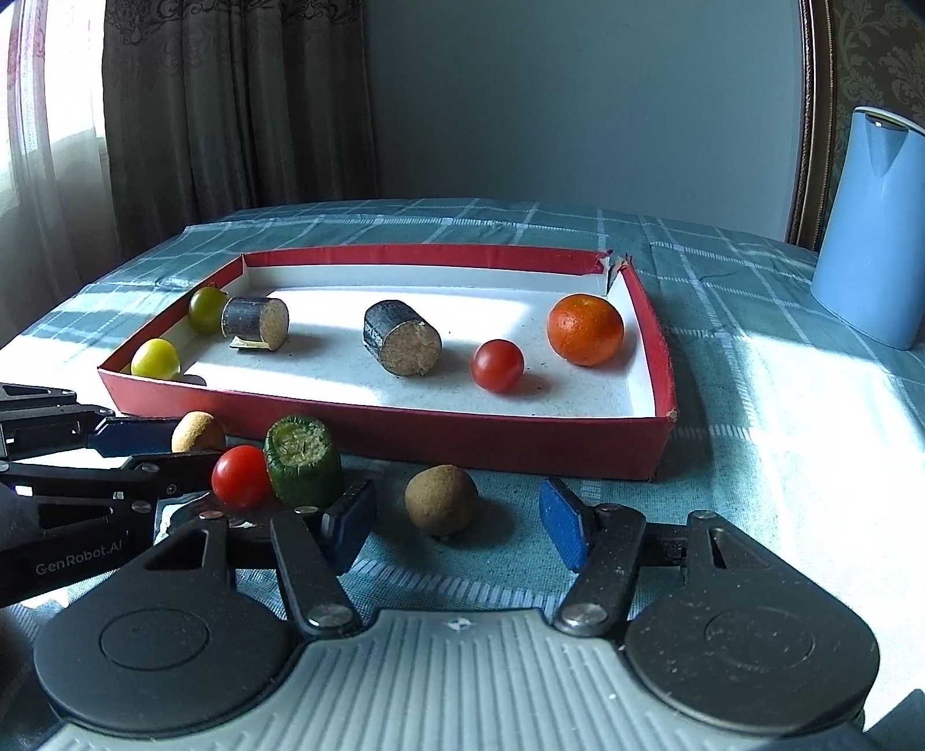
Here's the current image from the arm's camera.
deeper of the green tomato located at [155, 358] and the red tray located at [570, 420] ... green tomato
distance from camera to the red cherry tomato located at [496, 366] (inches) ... 8.4
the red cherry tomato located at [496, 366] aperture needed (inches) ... 1.0
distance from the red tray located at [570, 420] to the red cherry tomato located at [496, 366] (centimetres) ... 6.8
